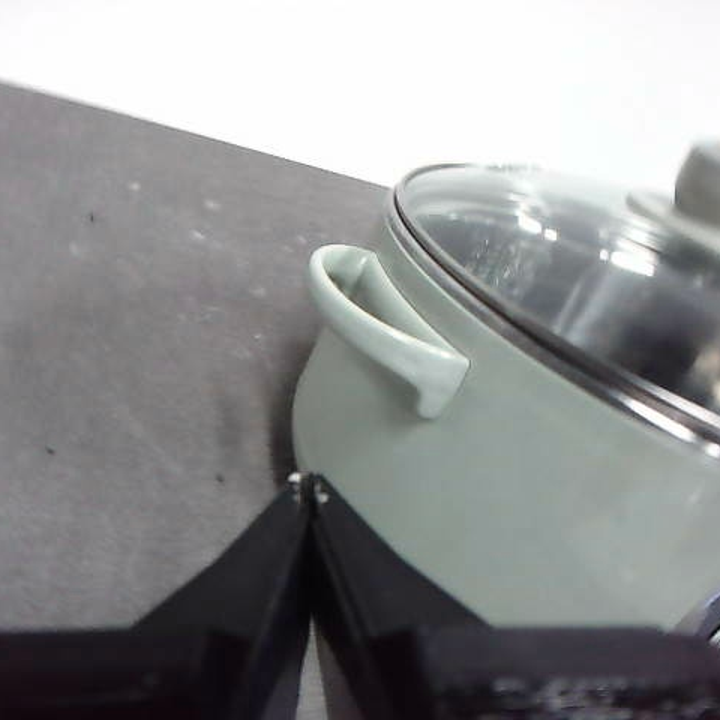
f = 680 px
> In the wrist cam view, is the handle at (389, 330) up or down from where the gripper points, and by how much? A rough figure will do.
Up by 4 mm.
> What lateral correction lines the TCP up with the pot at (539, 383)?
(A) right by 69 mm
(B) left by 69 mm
A
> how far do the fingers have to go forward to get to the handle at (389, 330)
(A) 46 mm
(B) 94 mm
B
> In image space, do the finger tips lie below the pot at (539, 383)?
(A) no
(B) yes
B
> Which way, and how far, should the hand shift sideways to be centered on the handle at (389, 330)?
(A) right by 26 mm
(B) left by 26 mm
A
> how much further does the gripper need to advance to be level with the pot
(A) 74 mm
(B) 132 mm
A
